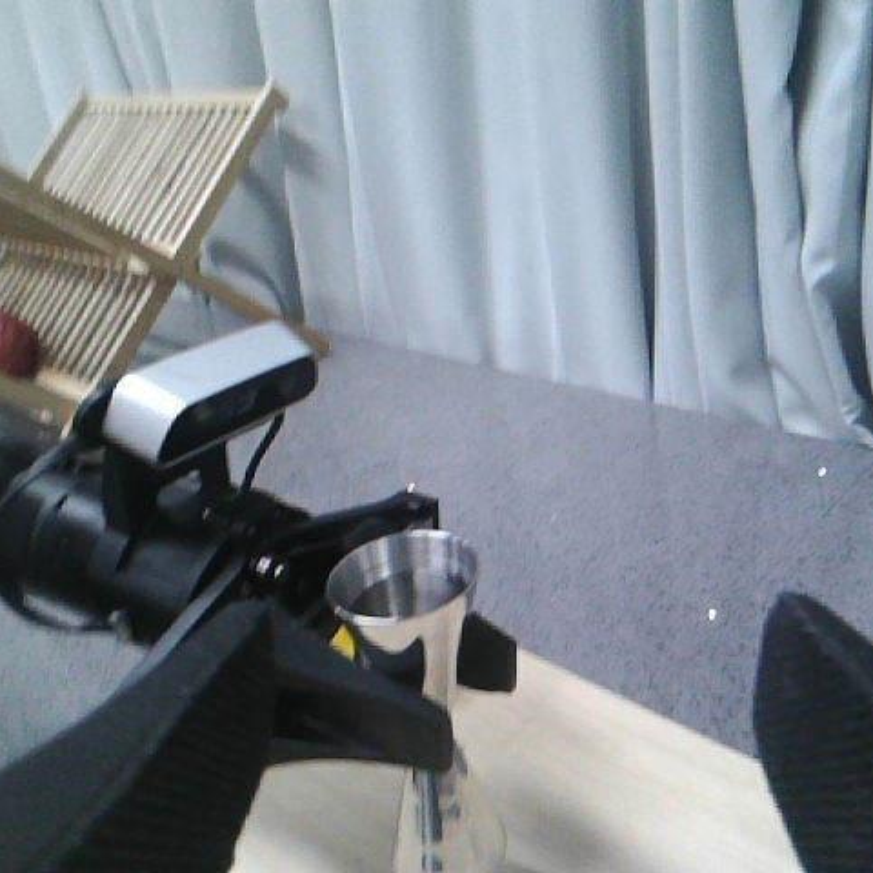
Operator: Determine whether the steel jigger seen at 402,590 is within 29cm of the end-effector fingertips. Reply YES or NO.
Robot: YES.
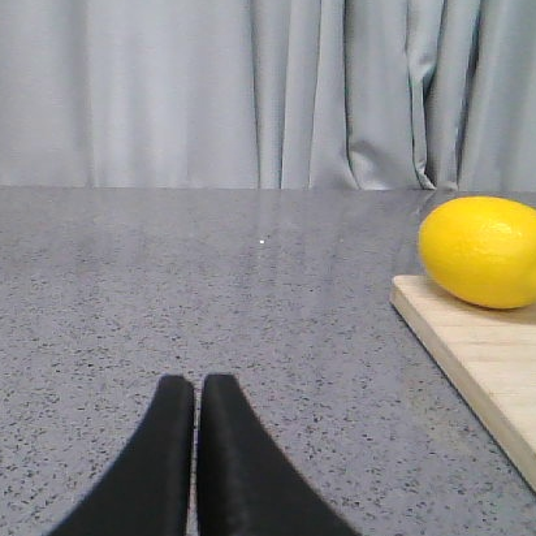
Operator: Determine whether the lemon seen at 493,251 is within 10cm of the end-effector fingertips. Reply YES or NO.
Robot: NO.
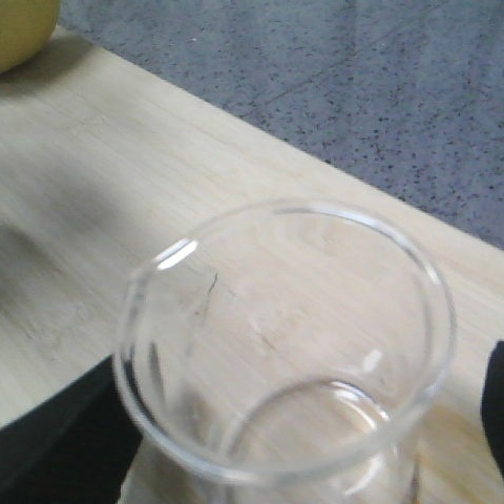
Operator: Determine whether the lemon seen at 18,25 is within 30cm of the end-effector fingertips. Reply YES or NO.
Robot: YES.
